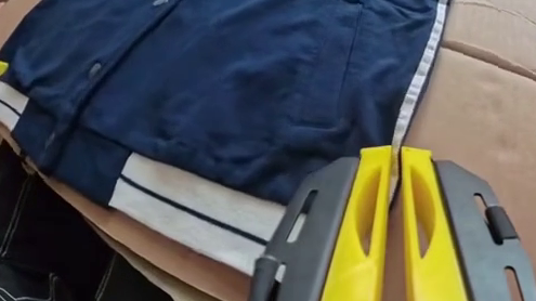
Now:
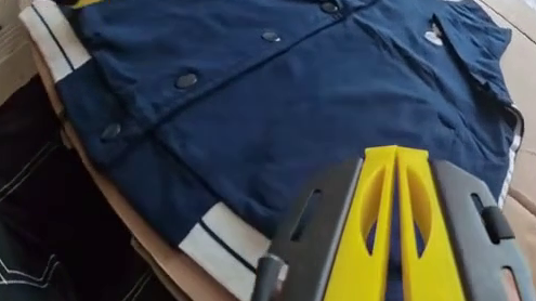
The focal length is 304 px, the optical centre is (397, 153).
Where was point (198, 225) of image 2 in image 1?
[120, 180]
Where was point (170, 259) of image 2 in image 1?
[109, 220]
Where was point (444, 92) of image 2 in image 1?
out of view
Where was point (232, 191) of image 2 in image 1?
[140, 138]
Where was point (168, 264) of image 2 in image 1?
[109, 226]
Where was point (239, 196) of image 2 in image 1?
[147, 140]
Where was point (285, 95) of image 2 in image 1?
[177, 41]
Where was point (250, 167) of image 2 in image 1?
[152, 112]
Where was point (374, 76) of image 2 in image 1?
out of view
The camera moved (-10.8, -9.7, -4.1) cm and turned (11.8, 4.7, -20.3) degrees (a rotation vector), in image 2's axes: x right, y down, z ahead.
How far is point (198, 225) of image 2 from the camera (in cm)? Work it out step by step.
In image 1: (120, 180)
Lens distortion: too large to triangulate
Depth by eye ≈ 24.8 cm
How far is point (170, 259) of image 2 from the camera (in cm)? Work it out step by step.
In image 1: (109, 220)
Lens distortion: too large to triangulate
Depth by eye ≈ 22.9 cm
